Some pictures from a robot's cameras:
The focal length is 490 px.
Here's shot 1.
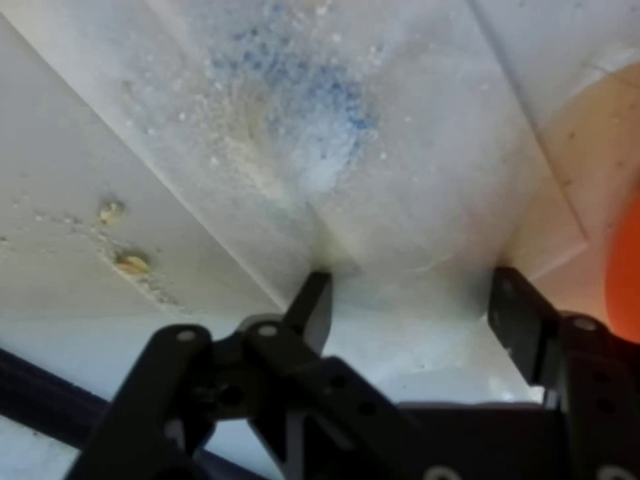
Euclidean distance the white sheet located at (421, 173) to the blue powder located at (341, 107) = 0.032 m
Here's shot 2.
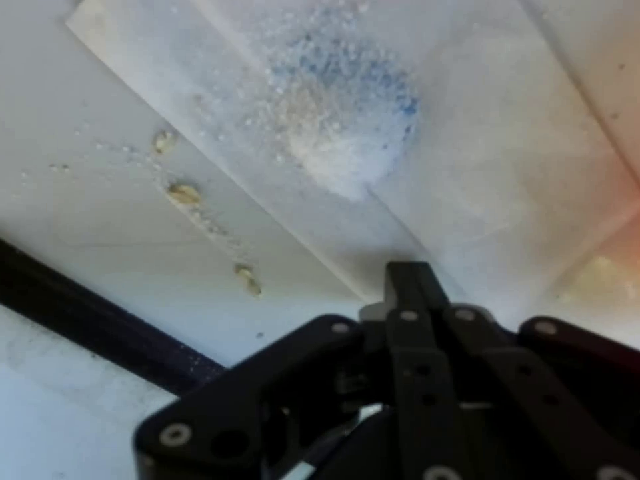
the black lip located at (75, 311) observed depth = 0.171 m
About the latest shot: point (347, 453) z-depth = 0.084 m
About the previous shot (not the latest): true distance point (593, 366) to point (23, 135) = 0.151 m
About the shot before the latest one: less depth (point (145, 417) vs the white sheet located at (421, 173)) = point (145, 417)
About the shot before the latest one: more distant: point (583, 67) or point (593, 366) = point (583, 67)
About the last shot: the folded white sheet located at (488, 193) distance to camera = 0.165 m
